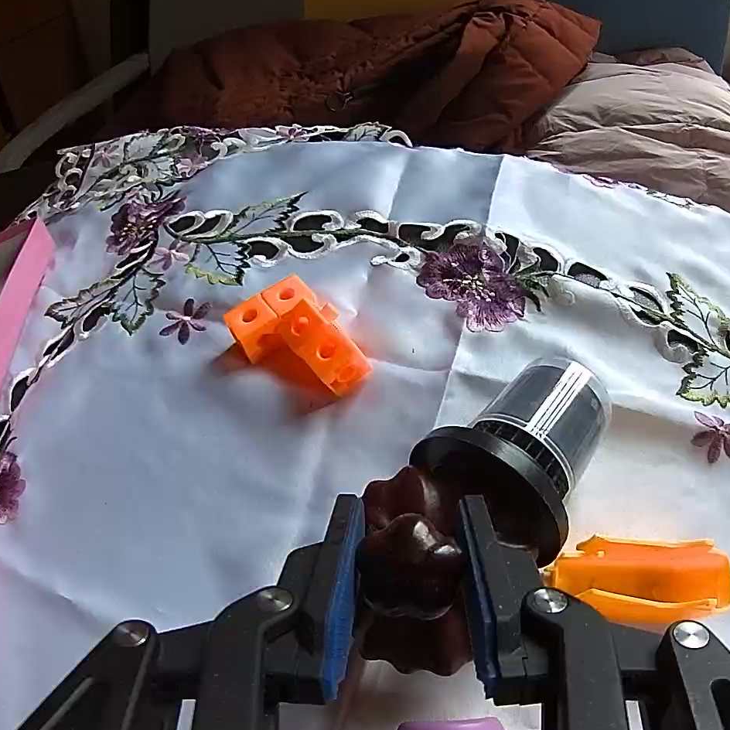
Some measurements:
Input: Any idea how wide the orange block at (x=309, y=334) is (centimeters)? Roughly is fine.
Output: About 2 centimeters.
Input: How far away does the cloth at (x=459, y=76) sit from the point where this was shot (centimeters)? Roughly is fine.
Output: About 45 centimeters.
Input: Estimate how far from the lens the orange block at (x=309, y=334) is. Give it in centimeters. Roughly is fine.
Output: About 20 centimeters.
